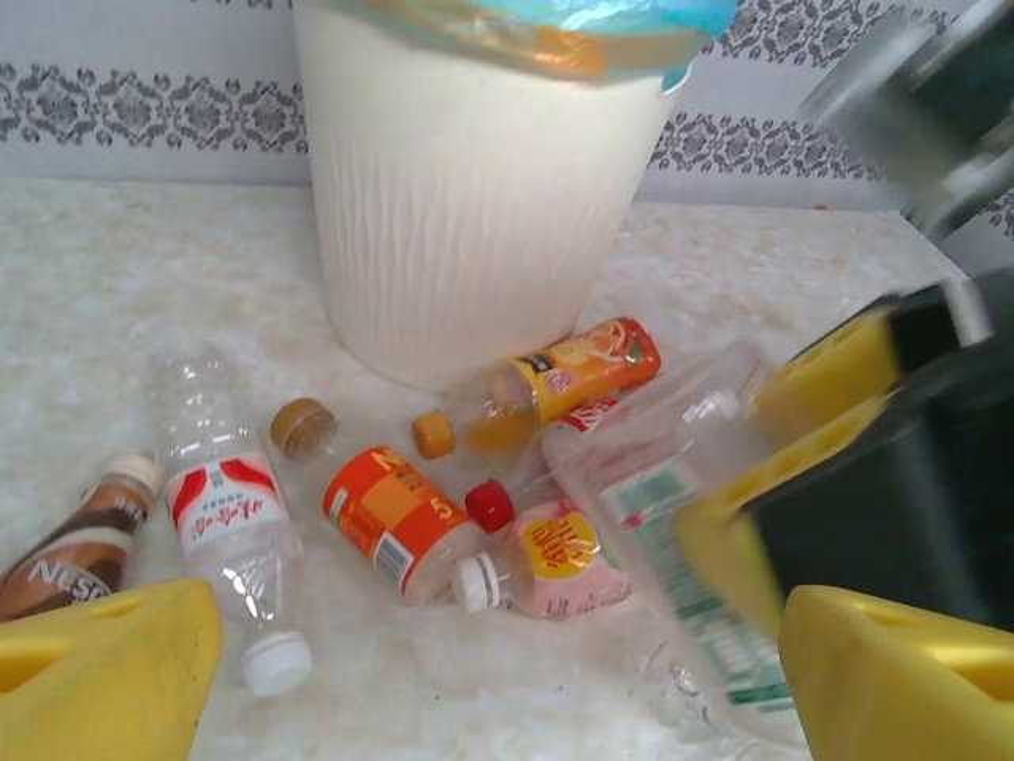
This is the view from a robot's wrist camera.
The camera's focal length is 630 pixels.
Q: To separate the orange juice bottle @ (x=555, y=374) from the orange-labelled brown-capped bottle @ (x=387, y=516) by inserting the gripper between them, on which side of the orange juice bottle @ (x=555, y=374) does it enter in the image, left or right?
A: left
Q: Which side of the image centre is crowded by the brown coffee-drink bottle @ (x=73, y=547), left or right?
A: left
Q: After swapping the orange-labelled brown-capped bottle @ (x=387, y=516) with the brown coffee-drink bottle @ (x=73, y=547), is the brown coffee-drink bottle @ (x=73, y=547) on the right or left side of the orange-labelled brown-capped bottle @ (x=387, y=516), as seen by the camera?
A: right
